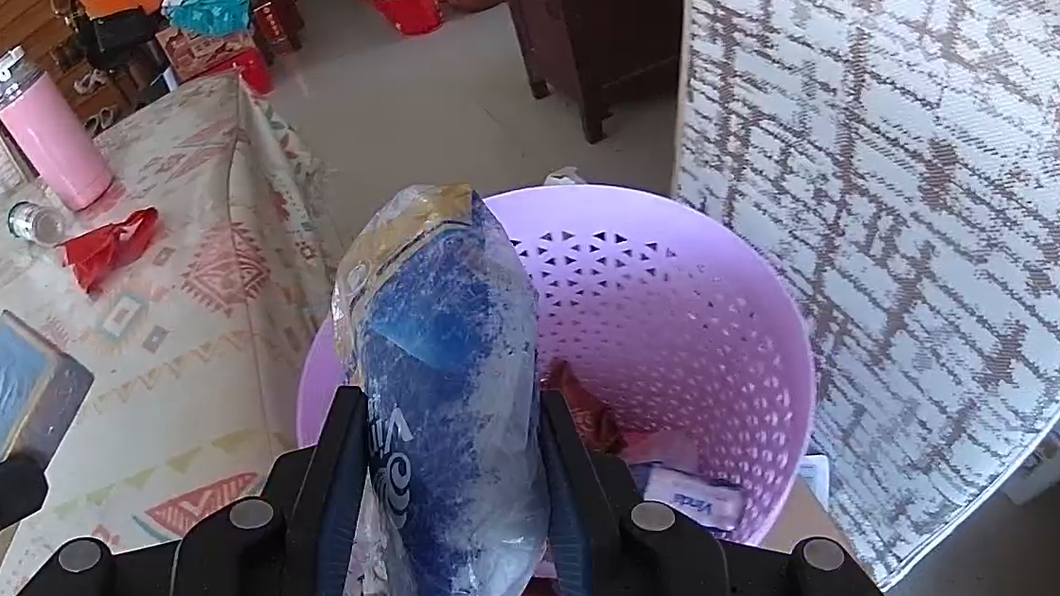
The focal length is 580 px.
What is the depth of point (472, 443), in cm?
9.0
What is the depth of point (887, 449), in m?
0.336
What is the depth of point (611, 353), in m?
0.357
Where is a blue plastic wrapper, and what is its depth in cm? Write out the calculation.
Location: (436, 306)
Edges: (370, 427), (537, 416)
Span in the image = √((537 − 370)² + (427 − 416)²) = 167 px
Real span ≈ 3.0 cm
Distance from the camera = focal length × real span / span in the image = 580 × 3.0 / 167 = 10.4 cm
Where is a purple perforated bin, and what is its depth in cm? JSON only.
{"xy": [662, 310], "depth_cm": 31.1}
